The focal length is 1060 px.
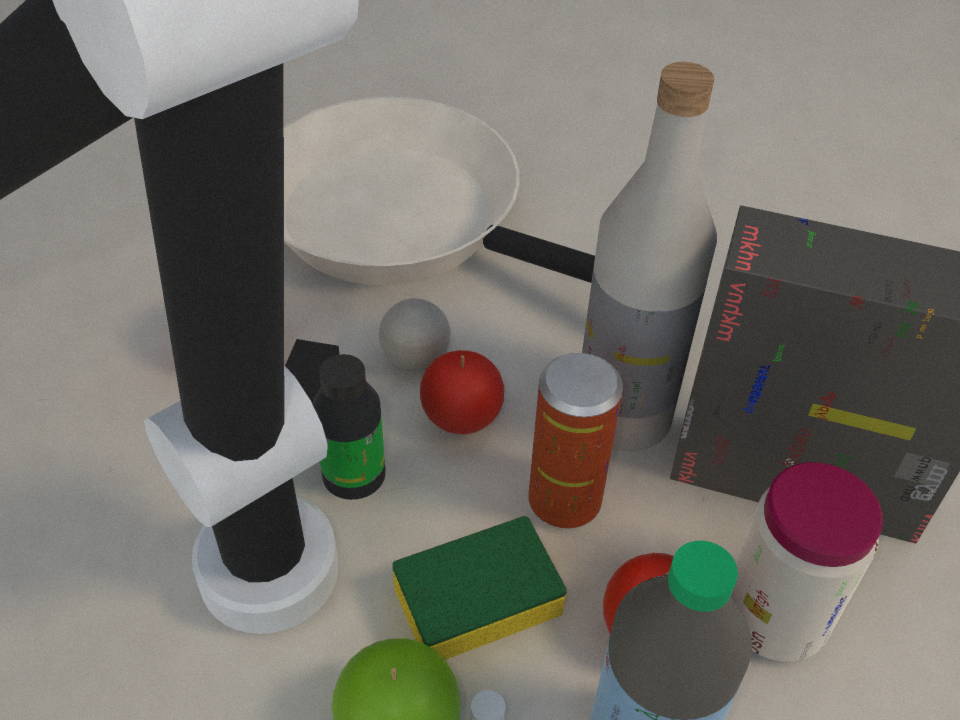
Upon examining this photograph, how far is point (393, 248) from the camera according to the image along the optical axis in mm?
938

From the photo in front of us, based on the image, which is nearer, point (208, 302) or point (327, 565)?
point (208, 302)

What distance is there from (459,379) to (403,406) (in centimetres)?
7.5

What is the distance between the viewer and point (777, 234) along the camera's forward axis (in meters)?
0.643

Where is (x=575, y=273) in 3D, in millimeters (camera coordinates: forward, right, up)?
(854, 77, 70)

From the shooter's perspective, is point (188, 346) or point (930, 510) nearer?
point (188, 346)

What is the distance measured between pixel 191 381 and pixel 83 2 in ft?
0.735

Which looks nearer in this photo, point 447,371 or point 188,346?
point 188,346

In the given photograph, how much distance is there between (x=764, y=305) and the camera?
0.634 meters

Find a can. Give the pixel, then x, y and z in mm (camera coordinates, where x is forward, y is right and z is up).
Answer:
(573, 438), at (669, 59, -50)

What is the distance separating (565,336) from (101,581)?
0.401 m

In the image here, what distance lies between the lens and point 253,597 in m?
0.670

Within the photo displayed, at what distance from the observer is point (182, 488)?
603 millimetres

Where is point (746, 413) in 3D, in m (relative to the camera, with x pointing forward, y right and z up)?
(0.705, 0.178, -0.036)

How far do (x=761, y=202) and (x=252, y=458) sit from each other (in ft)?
1.992

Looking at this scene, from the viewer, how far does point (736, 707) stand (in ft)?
2.180

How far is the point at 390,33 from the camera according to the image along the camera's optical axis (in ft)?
3.879

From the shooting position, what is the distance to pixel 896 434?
0.676 metres

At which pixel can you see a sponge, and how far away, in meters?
(479, 588), 0.680 meters
